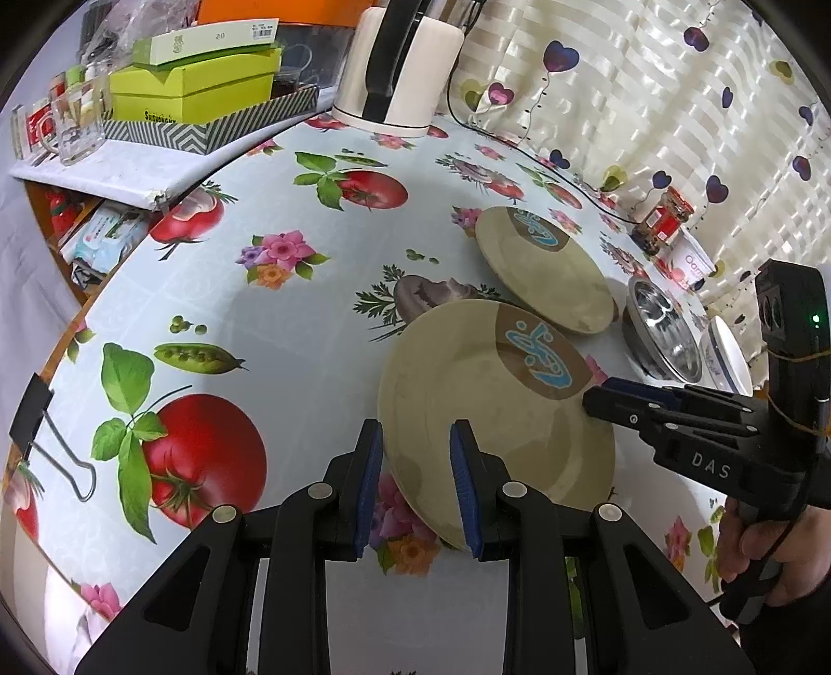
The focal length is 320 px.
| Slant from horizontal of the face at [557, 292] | 2° |
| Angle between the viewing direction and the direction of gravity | 38° |
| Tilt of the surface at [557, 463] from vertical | 81° |
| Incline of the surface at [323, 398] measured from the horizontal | 0° |
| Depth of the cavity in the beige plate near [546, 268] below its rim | 1.2 centimetres |
